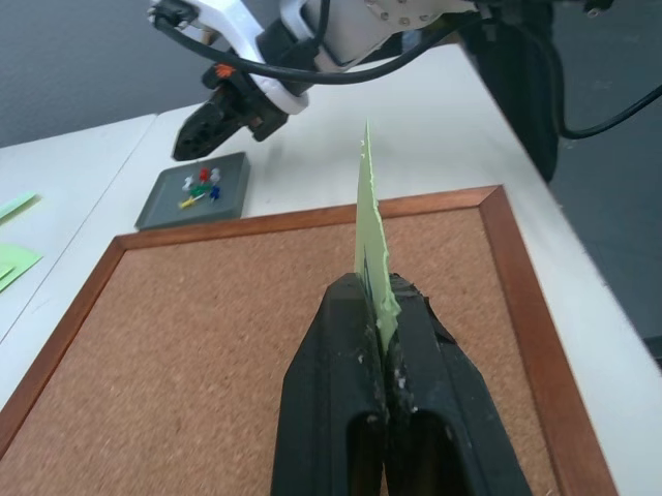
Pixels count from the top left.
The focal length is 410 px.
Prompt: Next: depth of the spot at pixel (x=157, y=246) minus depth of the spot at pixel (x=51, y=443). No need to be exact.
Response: 11 centimetres

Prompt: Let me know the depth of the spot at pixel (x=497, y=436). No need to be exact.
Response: 6 centimetres

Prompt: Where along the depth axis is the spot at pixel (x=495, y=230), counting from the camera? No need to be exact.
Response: 24 centimetres

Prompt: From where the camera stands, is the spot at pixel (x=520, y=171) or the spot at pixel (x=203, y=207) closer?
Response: The spot at pixel (x=520, y=171)

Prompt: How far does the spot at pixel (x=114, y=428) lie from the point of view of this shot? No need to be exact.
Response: 21 centimetres

